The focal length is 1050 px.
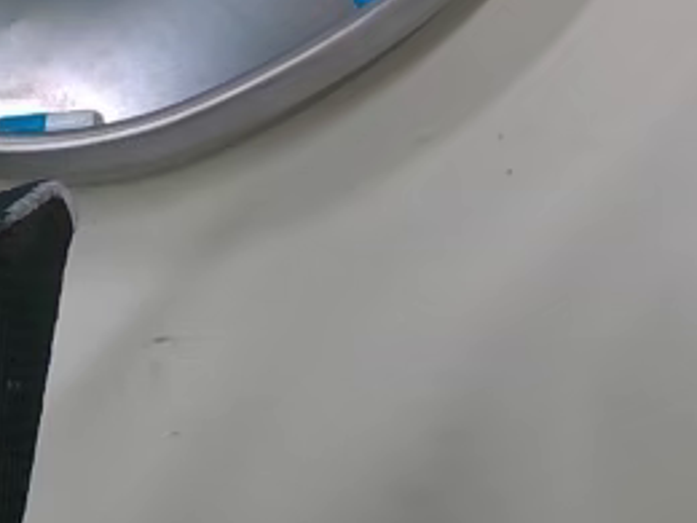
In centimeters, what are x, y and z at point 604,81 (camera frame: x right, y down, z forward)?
(4.5, -3.1, 18.0)

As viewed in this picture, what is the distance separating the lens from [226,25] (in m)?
0.185

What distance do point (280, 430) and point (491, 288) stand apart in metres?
0.040

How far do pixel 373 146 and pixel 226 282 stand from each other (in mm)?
34

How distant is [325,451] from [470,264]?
0.037 m

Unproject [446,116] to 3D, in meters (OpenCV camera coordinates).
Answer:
(0.017, -0.025, 0.180)

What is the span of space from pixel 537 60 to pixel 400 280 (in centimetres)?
4.8

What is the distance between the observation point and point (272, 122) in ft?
0.592

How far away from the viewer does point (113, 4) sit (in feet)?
0.626

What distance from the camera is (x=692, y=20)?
0.184m

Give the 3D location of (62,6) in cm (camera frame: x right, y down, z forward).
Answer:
(-5.3, -4.7, 19.1)

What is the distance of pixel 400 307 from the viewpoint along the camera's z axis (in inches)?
6.57

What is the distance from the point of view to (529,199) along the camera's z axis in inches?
6.79

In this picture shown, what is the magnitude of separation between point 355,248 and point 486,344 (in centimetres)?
2.6

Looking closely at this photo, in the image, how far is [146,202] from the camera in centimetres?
17.8

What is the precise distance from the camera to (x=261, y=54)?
7.12 inches

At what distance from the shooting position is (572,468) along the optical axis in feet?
0.506

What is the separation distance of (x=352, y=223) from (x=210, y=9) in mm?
49
